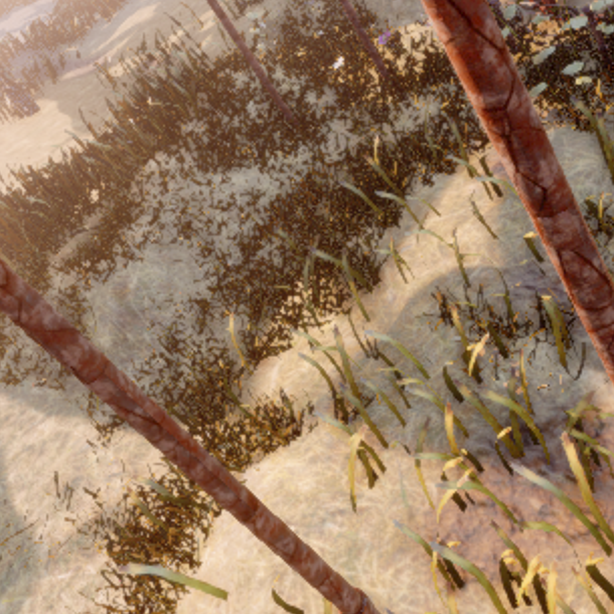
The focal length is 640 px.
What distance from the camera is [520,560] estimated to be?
5.71 metres

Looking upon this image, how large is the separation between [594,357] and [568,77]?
209 inches

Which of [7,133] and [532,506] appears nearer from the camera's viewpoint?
[532,506]

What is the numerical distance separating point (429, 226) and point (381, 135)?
319 cm

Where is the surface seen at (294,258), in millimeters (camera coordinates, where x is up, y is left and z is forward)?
(846, 225, 10649)

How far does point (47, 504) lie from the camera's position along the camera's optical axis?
9.31m

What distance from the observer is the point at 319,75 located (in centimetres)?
1425

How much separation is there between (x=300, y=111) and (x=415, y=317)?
6.94 m

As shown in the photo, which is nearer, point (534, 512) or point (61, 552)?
point (534, 512)

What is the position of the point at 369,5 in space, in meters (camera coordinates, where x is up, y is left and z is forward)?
(7.80, -1.63, 15.72)

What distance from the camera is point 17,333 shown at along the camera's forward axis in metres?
10.9

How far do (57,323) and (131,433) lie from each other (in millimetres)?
7620

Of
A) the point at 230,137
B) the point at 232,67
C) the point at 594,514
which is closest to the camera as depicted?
the point at 594,514

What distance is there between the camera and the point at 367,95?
42.5 ft

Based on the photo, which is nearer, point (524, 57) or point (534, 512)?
point (534, 512)

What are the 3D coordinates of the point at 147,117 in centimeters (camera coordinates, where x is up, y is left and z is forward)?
(441, 371, 1419)

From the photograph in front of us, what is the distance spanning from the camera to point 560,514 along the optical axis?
20.6 ft

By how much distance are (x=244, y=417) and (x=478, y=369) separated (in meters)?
2.95

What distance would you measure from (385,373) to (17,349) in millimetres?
6895

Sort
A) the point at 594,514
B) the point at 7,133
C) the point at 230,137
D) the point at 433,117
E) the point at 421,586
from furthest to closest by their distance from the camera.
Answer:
1. the point at 7,133
2. the point at 230,137
3. the point at 433,117
4. the point at 421,586
5. the point at 594,514

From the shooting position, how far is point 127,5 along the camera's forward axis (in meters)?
29.7

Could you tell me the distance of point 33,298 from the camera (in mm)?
2723

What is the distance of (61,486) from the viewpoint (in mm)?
9382
